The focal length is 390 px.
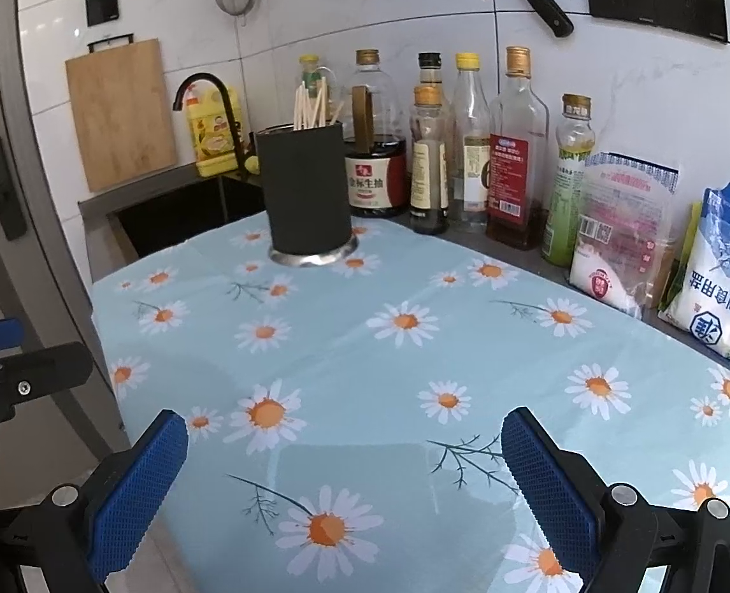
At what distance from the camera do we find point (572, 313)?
36.2cm

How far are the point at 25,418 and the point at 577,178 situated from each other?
1.501 metres

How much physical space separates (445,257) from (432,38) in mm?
345

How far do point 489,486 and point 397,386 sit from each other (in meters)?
0.108

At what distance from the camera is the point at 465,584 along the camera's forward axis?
0.538ft

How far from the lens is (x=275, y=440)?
10.14 inches

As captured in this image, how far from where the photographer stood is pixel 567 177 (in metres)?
0.393

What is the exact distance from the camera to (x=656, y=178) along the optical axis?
0.290 metres

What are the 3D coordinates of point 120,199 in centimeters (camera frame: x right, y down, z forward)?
(-62.1, -25.4, 84.1)

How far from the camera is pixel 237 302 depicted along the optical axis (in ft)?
1.359

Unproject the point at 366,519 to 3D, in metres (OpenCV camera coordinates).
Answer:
(0.003, 0.131, 0.204)

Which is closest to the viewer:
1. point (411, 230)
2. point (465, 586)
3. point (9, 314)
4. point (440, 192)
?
point (465, 586)

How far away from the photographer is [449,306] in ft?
1.269

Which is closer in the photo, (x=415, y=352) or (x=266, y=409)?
(x=266, y=409)

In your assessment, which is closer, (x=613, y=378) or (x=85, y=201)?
(x=613, y=378)

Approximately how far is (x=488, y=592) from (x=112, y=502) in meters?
0.192

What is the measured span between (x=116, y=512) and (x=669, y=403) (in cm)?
36.2

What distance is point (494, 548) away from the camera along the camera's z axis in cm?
18.0

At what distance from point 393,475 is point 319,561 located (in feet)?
0.240

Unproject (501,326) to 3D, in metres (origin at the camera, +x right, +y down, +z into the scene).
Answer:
(0.129, 0.028, 0.354)

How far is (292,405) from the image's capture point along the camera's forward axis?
28.6cm

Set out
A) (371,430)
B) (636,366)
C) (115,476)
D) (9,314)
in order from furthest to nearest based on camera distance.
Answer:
1. (9,314)
2. (636,366)
3. (371,430)
4. (115,476)

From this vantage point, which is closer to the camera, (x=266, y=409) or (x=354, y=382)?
(x=266, y=409)
